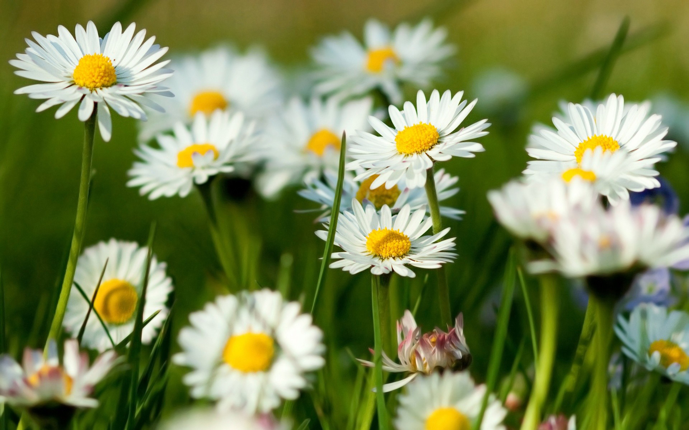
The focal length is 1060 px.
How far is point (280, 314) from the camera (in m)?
0.157
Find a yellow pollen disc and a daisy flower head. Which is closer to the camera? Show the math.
Yellow pollen disc: at (249, 352), depth ~ 15.2 cm
Daisy flower head: at (95, 72), depth ~ 17.4 cm
Compare the depths: 15.2 < 17.4
Closer: yellow pollen disc
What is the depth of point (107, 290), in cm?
19.4
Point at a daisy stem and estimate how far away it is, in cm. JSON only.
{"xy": [77, 228], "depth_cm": 17.0}
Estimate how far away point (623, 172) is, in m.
0.169
